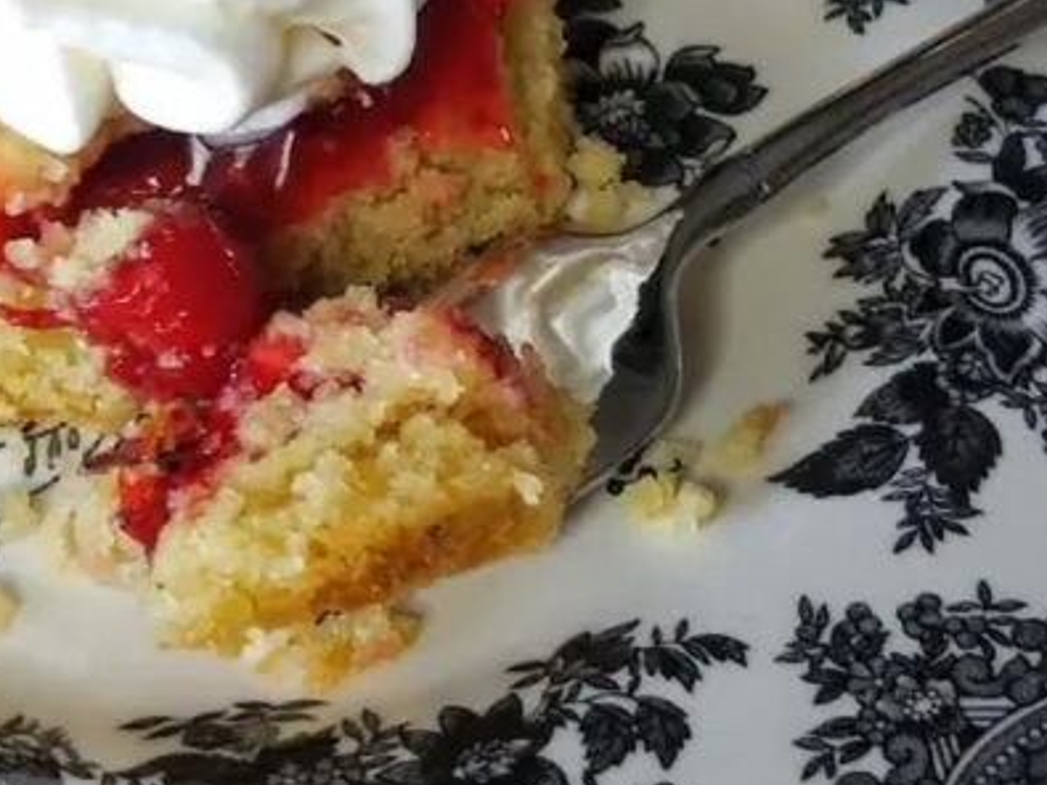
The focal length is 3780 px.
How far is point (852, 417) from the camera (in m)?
0.36
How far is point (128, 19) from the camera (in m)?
0.37
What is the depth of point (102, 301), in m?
0.37
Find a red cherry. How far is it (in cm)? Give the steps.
Pixel: (176, 306)
Edges: (120, 377), (229, 224)
Size in the image = √((229 − 120)² + (377 − 224)²) = 188 px
Real size ≈ 1.9 cm
Distance from the camera = focal length × real size / size in the image = 3780 × 1.9 / 188 = 38.2 cm
